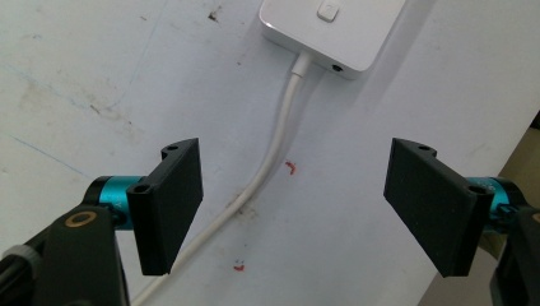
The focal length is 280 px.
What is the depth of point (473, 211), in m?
0.068
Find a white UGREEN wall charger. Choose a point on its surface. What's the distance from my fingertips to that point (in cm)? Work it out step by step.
Where the fingertips would meet: pixel (294, 157), depth ≈ 11.2 cm
White UGREEN wall charger: pixel (338, 28), depth ≈ 18.8 cm
Ahead = object depth - fingertip depth = 18.8 - 11.2 = 7.6 cm
Right of the fingertips ≈ 3.6 cm
Down from the fingertips ≈ -8.7 cm
Straight-line distance = sqrt(ahead^2 + right^2 + down^2) = sqrt(7.6^2 + 3.6^2 + (-8.7)^2) = 12.1 cm
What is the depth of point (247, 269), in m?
0.237
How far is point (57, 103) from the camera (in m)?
0.237
